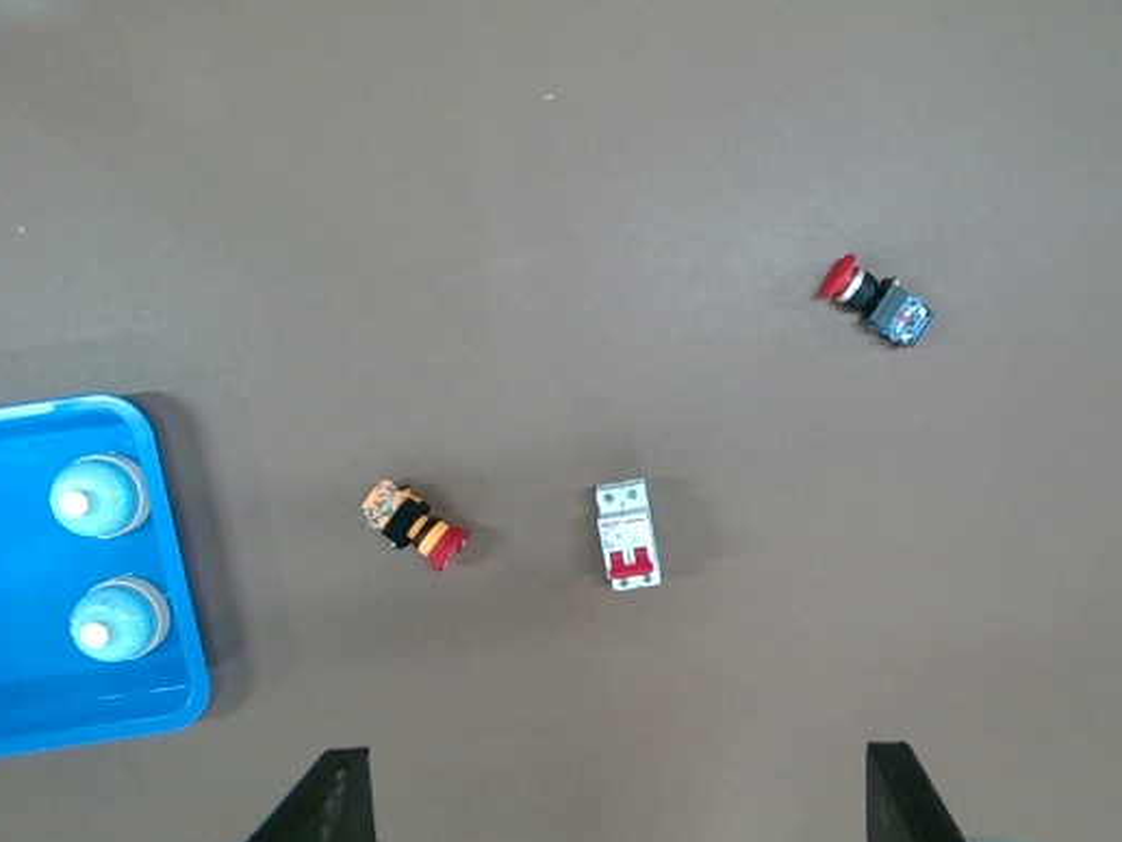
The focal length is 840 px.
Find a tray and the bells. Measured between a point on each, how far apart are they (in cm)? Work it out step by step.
Tray: pixel (20, 710), depth ≈ 66.5 cm
Bells: pixel (100, 498), depth ≈ 61.0 cm
Gap across the image ≈ 20.1 cm
Depth gap = 66.5 - 61.0 = 5.5 cm
Straight-line distance = sqrt(gap across the image^2 + depth gap^2) = sqrt(20.1^2 + 5.5^2) = 20.8 cm
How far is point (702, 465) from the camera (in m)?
0.65
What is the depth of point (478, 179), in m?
0.62
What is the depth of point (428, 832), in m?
0.69
